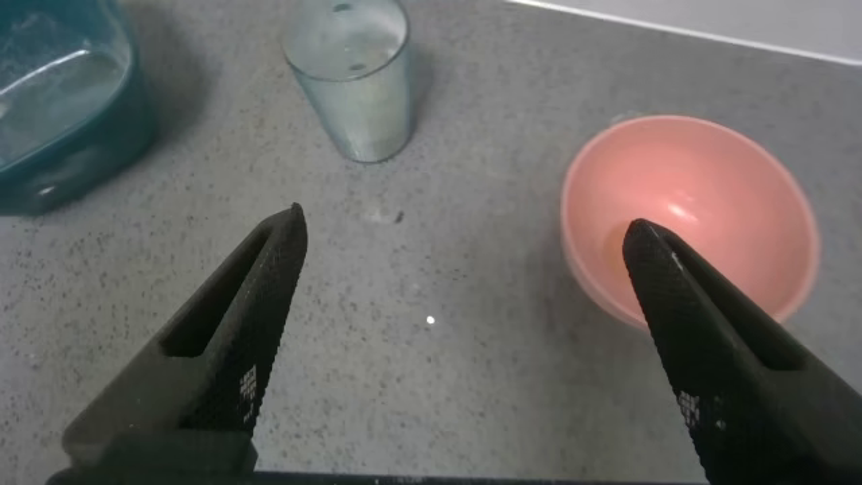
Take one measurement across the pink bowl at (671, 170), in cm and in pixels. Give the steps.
Real span ~ 14.9 cm
Opposite edges: (562, 226), (811, 214)
Apparent span = sqrt((811 - 562)**2 + (226 - 214)**2) = 249 px
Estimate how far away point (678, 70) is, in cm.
39.1
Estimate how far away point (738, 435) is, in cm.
7.6
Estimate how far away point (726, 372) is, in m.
0.080
